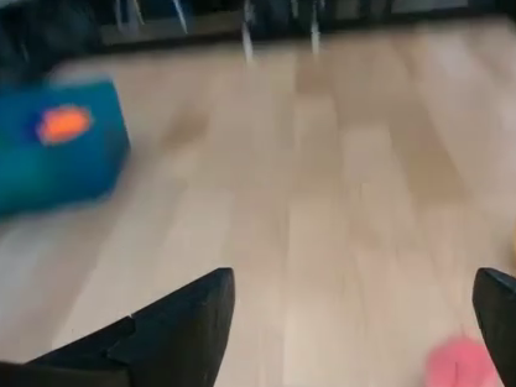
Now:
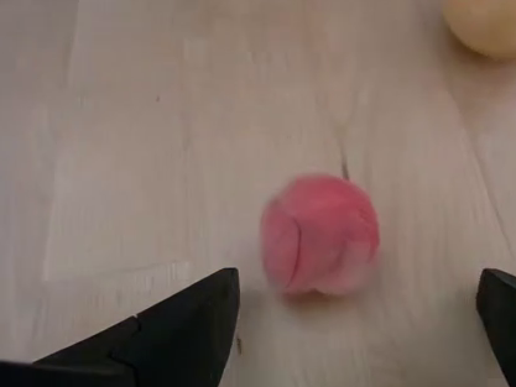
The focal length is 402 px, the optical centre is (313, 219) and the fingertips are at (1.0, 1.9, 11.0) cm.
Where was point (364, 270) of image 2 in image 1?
out of view
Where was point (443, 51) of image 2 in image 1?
[513, 268]
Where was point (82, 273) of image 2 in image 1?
[309, 386]
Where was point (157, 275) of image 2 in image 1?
out of view
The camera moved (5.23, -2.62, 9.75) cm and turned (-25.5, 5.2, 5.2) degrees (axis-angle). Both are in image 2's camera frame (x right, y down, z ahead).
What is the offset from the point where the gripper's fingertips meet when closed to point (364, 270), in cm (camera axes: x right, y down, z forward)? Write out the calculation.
In image 1: out of view, so can't triangulate
Estimated depth ~ 10.0 cm
Right of the camera = (x - centre x) * depth / focal length = (364 - 313) * 10.0 / 402 = 1.3 cm
Down from the camera = (y - centre y) * depth / focal length = (270 - 219) * 10.0 / 402 = 1.3 cm
Offset = (right, down, depth) - fingertips = (1.3, 1.3, 10.0) - (1.0, 1.9, 11.0) = (0.3, -0.6, -1.0) cm
If I closed now, would that point be between the fingertips? yes
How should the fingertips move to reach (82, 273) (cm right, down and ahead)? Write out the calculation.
In image 1: (309, 386)
Lens distortion: small
Without the rotation = (309, 386) rotated by (25.5, -5.2, -5.2) degrees = (280, 200)
Shift in x = 280 - 82 = 198 px
Pixels from centre = 280 - 313 = -33 px
Depth = (focal length * move right - pixels from centre * move ahead) / shift = (402 * 5.23 - (-33) * 9.75) / 198 = (2102.46 - (-321.75)) / 198 = 2424.21 / 198 = 12.2 cm
Right of the camera = (x - centre x) * depth / focal length = (82 - 313) * 12.2 / 402 = -7.0 cm
Down from the camera = (y - centre y) * depth / focal length = (273 - 219) * 12.2 / 402 = 1.6 cm
Offset = (right, down, depth) - fingertips = (-7.0, 1.6, 12.2) - (1.0, 1.9, 11.0) = (-8.0, -0.3, 1.2) cm
If I closed now, would that point be between the fingertips? no
